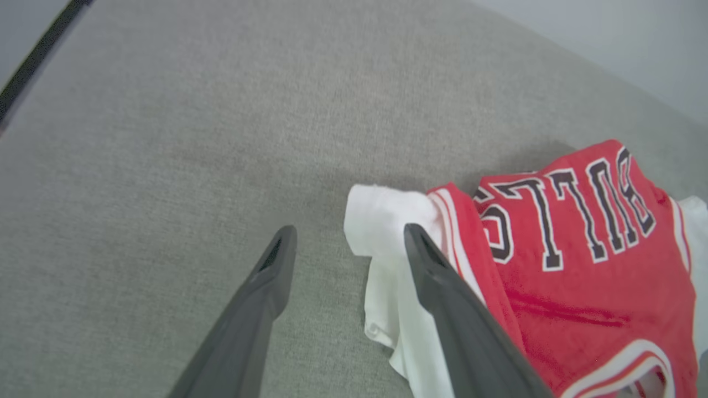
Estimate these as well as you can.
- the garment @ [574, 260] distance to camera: 160 mm
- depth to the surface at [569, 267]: 159 mm
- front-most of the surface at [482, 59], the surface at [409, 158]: the surface at [409, 158]
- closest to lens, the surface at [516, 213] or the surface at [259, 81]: the surface at [516, 213]
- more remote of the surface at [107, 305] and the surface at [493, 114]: the surface at [493, 114]
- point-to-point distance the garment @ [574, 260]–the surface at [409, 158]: 120 mm
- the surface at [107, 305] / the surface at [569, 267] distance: 269 mm
